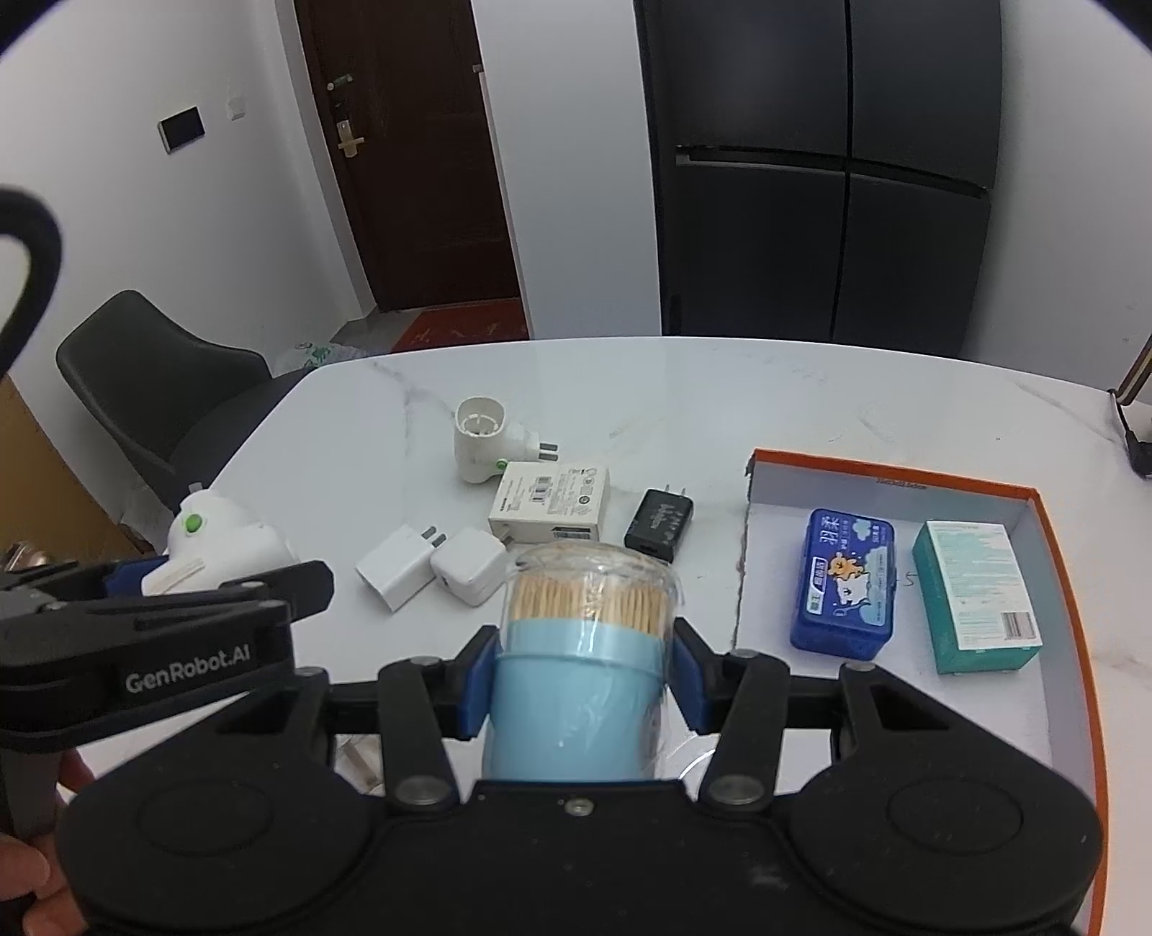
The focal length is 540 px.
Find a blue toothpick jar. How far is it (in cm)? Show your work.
Position in the image: (577, 662)
Opposite edges: (496, 654), (665, 676)
Size in the image = √((665 − 496)² + (676 − 654)²) = 170 px
Physical size ≈ 3.8 cm
Distance from the camera = focal length × physical size ÷ size in the image = 540 × 3.8 ÷ 170 = 12.1 cm
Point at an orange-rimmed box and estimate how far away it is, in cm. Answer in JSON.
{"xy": [899, 479], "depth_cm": 32.3}
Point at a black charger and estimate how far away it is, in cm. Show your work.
Position in the image: (659, 523)
Opposite edges: (635, 513), (683, 533)
Size in the image = √((683 − 635)² + (533 − 513)²) = 52 px
Physical size ≈ 3.5 cm
Distance from the camera = focal length × physical size ÷ size in the image = 540 × 3.5 ÷ 52 = 36.3 cm
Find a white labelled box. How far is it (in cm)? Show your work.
Position in the image: (551, 500)
Opposite edges: (492, 502), (605, 502)
Size in the image = 605 − 492 = 113 px
Physical size ≈ 7.9 cm
Distance from the camera = focal length × physical size ÷ size in the image = 540 × 7.9 ÷ 113 = 37.8 cm
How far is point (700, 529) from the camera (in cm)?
36.9
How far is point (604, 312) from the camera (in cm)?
129.6
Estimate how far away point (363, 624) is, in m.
0.34
